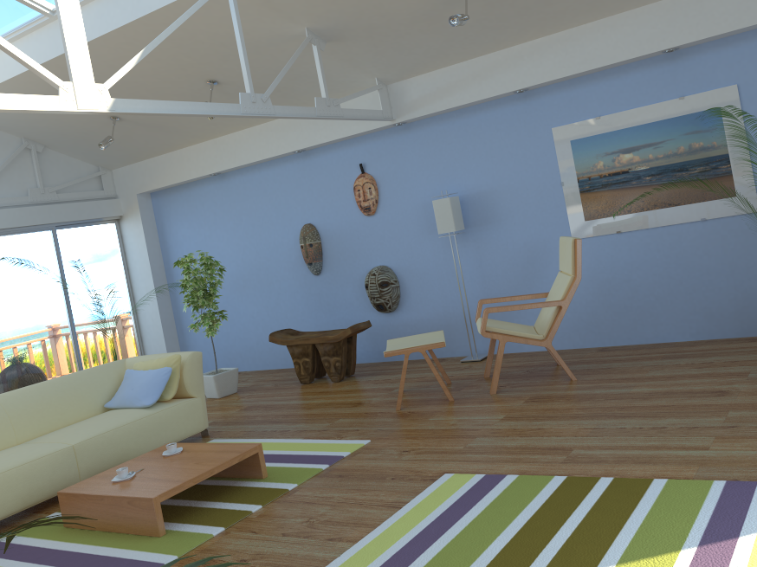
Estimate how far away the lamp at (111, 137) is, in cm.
767.1
